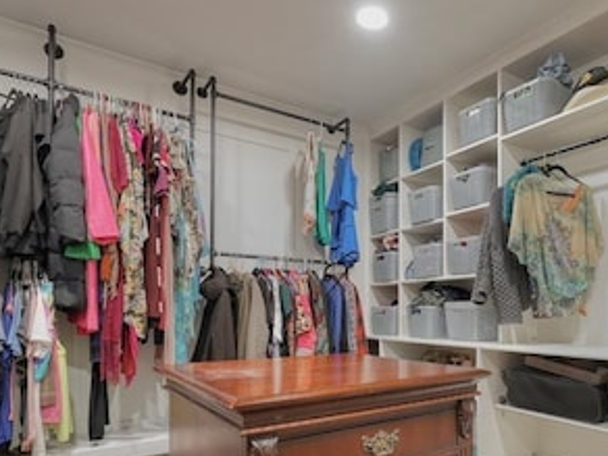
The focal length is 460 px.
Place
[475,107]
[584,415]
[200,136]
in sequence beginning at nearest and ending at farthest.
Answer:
[584,415]
[475,107]
[200,136]

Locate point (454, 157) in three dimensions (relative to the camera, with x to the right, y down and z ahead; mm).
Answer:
(924, -403, 2729)

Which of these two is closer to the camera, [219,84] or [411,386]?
[411,386]

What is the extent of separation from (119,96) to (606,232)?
106 inches

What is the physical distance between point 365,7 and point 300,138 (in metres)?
1.21

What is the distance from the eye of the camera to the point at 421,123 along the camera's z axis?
3.30m

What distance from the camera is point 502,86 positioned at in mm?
2471

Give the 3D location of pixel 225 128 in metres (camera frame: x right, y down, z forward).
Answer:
(-0.41, -0.57, 3.18)

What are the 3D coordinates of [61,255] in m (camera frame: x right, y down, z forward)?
(-1.00, 0.16, 2.32)

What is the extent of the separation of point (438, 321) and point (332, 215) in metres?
1.03

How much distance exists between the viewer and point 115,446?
7.59 ft

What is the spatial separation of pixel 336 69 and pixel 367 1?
64 cm

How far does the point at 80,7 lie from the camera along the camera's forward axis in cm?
258

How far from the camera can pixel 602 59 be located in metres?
2.27

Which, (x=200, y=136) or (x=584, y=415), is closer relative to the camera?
(x=584, y=415)

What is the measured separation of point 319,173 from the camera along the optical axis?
3.18 metres

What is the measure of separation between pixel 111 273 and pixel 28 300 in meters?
0.34

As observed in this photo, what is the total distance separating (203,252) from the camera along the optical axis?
2.76 m

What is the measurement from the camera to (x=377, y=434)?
111 cm

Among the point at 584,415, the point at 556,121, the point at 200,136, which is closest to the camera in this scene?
the point at 584,415

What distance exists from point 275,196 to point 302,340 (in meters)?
0.99

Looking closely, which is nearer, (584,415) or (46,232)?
(584,415)

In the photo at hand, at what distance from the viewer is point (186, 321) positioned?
8.23 feet
